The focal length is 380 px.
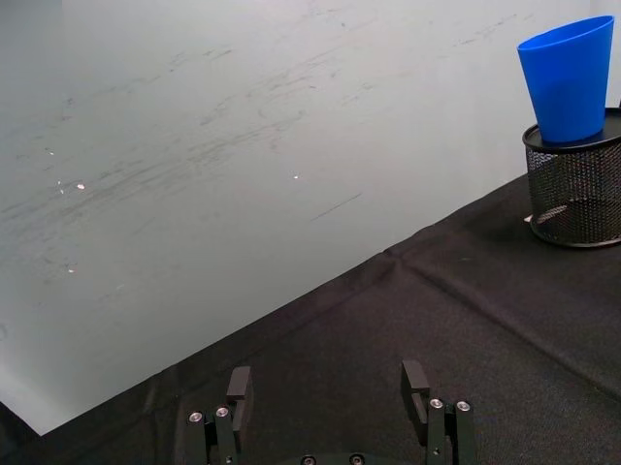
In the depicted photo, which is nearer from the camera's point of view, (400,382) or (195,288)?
(400,382)

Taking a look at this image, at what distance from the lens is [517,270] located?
1.105 ft

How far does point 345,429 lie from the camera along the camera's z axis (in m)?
0.263

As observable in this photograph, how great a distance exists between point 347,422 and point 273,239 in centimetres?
47.5

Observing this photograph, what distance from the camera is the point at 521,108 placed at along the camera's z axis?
2.725ft

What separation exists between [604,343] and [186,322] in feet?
2.078

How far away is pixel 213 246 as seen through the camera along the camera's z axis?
26.92 inches

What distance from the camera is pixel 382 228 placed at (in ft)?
2.613

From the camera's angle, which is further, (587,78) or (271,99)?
(271,99)

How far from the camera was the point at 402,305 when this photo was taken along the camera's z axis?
354 mm

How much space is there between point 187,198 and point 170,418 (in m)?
0.385

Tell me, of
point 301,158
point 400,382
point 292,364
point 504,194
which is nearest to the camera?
point 400,382

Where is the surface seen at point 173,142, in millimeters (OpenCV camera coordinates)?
(-222, -134, 611)

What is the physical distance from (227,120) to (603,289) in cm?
54.4

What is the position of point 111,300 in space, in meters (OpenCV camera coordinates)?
(-0.342, 0.127, 0.648)

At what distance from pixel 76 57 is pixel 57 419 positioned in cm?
61.2

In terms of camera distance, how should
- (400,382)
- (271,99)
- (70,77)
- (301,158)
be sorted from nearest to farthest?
(400,382) → (70,77) → (271,99) → (301,158)

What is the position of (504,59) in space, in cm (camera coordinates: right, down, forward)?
(39.5, -34.3, 77.9)

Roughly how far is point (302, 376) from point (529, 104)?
31.88 inches

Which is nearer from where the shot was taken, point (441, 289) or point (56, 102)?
point (441, 289)

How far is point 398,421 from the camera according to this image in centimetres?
25.4

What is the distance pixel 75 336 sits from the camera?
0.645m

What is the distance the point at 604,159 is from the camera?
292 mm
